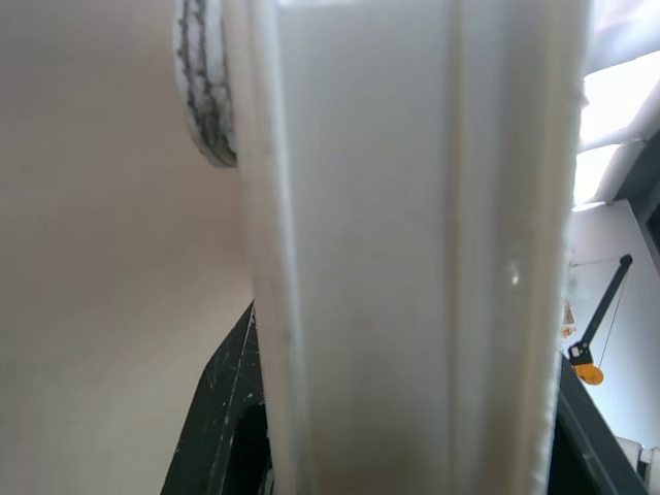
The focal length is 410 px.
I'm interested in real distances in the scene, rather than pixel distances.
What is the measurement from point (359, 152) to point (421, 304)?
0.076 ft

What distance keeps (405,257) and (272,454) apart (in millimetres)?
37

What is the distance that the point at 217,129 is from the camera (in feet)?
0.204

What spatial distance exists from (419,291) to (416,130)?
0.022 meters

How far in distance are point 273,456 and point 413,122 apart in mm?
54

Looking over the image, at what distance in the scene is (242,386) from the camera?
0.065m

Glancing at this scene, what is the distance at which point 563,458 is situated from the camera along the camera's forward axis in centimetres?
6.2

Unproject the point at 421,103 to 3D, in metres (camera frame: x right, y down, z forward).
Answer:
(0.012, -0.020, 0.055)

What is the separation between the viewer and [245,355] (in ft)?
0.229

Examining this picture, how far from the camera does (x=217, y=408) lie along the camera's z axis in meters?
0.063

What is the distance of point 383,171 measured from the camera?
0.056 meters

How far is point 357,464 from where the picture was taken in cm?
6.1

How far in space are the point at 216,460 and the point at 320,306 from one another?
1.05 inches

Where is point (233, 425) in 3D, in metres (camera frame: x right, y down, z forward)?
(-0.014, 0.027, 0.061)

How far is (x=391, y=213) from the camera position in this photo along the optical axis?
0.056 meters

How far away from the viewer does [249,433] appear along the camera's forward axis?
64 millimetres

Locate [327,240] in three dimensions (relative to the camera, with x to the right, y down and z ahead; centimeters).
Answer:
(0.0, -0.1, 5.7)

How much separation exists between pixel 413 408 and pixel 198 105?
0.055 metres
